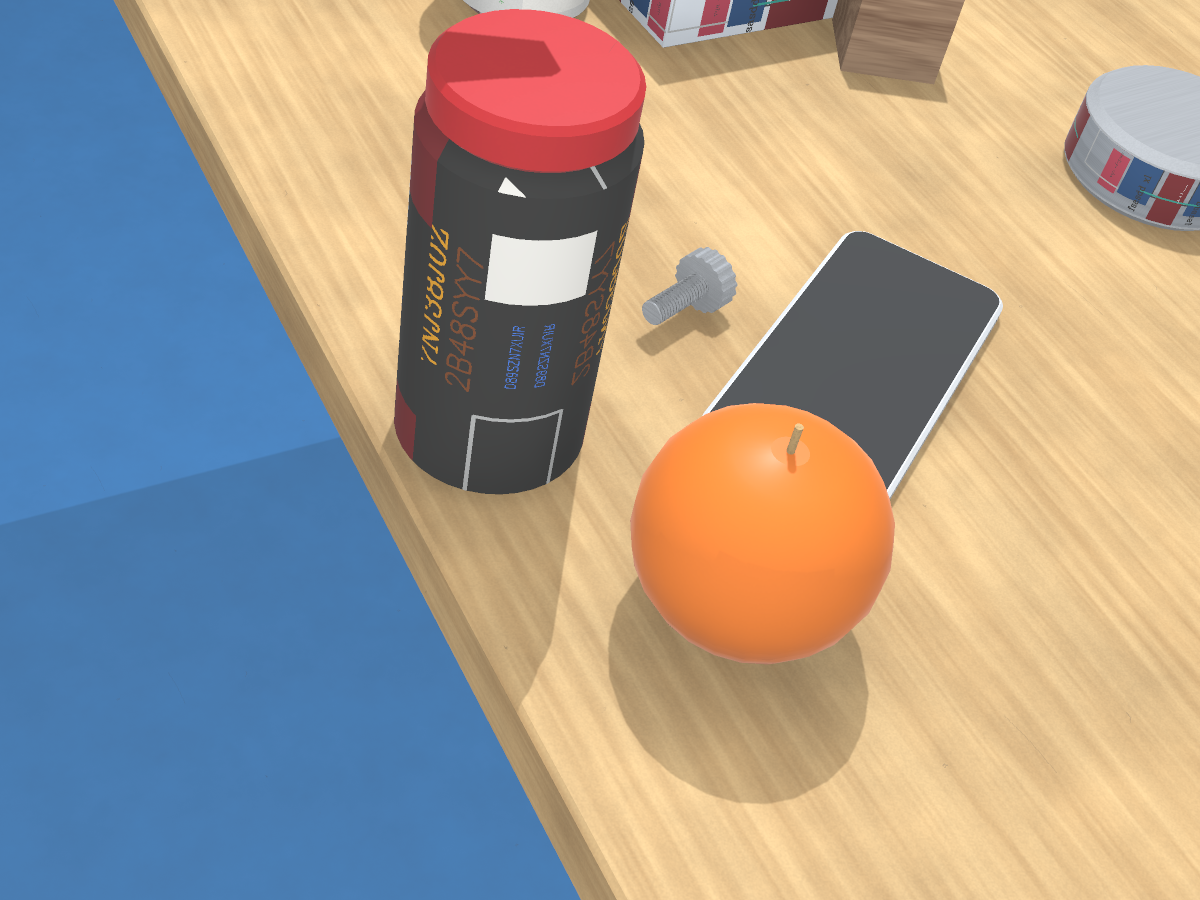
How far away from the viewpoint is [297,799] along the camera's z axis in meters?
1.330

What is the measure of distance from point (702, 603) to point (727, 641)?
0.050 feet

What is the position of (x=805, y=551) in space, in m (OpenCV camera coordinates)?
(0.057, 0.028, 0.403)

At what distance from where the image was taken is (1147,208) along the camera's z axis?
0.638 m

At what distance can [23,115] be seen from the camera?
194.0cm

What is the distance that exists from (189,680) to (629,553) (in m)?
1.023

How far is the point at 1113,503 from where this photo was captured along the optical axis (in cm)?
52.4

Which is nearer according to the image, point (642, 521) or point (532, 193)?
point (532, 193)

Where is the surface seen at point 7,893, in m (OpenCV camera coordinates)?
(-0.501, 0.375, 1.232)

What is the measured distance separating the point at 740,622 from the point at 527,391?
0.315 ft

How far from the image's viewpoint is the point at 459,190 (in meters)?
0.392

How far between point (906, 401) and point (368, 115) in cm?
25.7

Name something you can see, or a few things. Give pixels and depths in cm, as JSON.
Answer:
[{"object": "phone", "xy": [871, 348], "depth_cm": 55.0}]

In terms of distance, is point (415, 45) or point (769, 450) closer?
point (769, 450)

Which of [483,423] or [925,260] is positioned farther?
[925,260]

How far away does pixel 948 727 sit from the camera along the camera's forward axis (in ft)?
1.467

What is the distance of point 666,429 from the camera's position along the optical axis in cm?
51.6

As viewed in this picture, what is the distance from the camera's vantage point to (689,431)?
43.1cm
